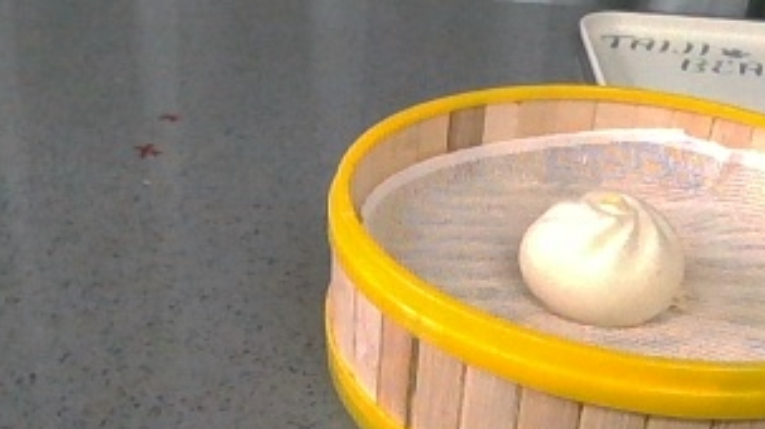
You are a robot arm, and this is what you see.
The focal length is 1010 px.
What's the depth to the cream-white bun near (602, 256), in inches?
13.5 inches, roughly.
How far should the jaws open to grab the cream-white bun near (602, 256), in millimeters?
Somewhere near 57 millimeters.
